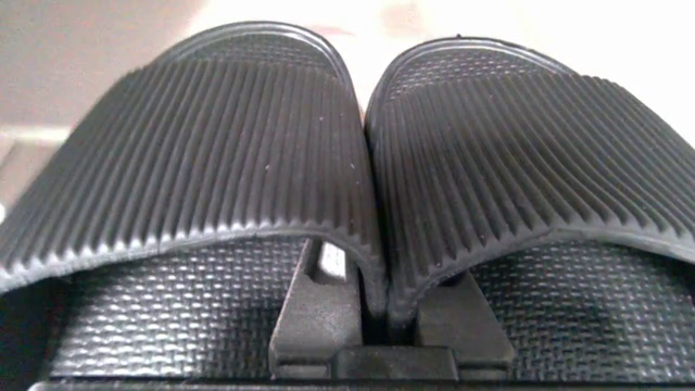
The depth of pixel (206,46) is 16.9 centimeters.
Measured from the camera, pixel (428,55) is 17.5 centimeters away.
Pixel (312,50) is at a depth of 17.8 centimeters.
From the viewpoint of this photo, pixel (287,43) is 17.7 centimeters away.
